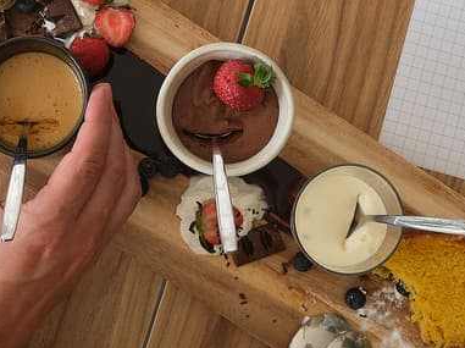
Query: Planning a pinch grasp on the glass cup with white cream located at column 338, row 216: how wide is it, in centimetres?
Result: 7.6 centimetres
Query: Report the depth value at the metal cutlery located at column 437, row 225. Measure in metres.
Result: 0.555 metres
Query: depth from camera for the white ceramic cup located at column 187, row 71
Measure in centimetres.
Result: 57.7 centimetres
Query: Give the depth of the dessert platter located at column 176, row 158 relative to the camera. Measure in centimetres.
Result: 60.5 centimetres
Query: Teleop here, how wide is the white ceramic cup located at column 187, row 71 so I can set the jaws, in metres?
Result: 0.091 metres
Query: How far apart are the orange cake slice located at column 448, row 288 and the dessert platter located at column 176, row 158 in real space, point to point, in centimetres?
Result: 21.3 centimetres
